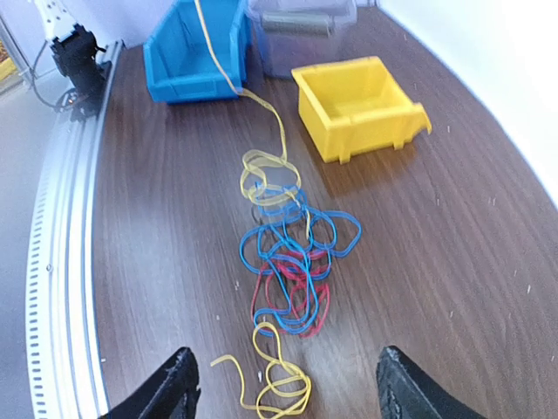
| the point at (463, 144) distance from viewpoint | 41 cm |
| the point at (81, 175) rearward offset from the point at (433, 242) | 6 cm |
| spatial distance the point at (74, 240) to the point at (81, 175) | 12 cm |
| closest between the point at (117, 325) and the point at (74, 240) | the point at (117, 325) |
| d(the point at (278, 22), the point at (271, 248)) | 31 cm |
| the point at (278, 22) distance to camera | 36 cm |
| the point at (271, 248) depth | 33 cm |
